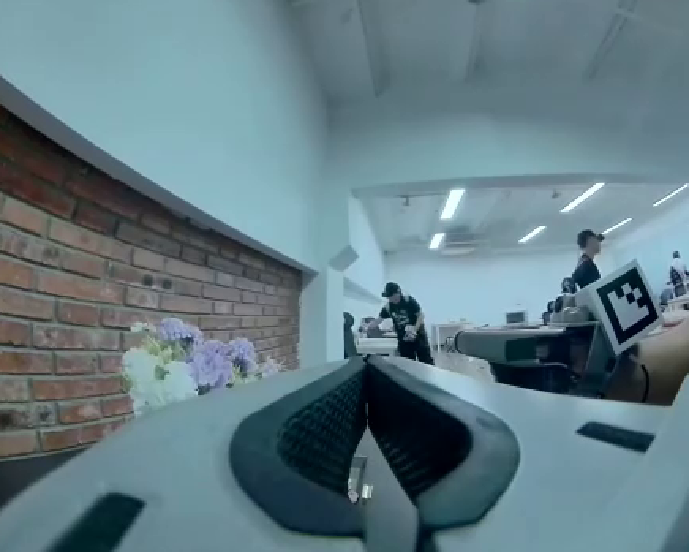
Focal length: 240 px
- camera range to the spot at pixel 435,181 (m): 1.740
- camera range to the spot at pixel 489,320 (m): 4.751
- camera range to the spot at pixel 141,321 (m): 0.586
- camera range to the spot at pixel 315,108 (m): 1.612
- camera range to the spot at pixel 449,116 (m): 1.732
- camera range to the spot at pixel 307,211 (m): 1.506
